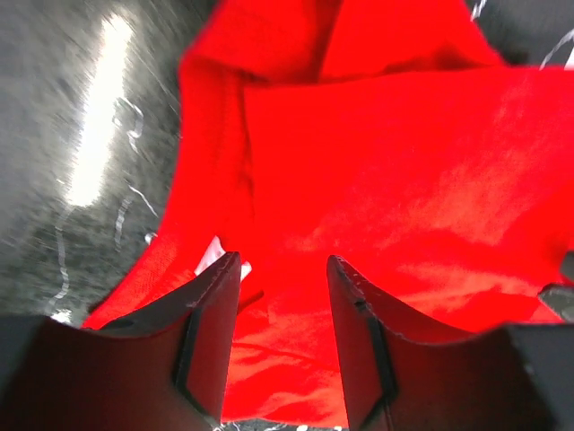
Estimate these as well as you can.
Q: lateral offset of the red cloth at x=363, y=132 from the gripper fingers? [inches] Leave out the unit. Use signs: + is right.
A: 1.3
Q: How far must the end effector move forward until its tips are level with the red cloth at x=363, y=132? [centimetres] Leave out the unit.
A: 3.8
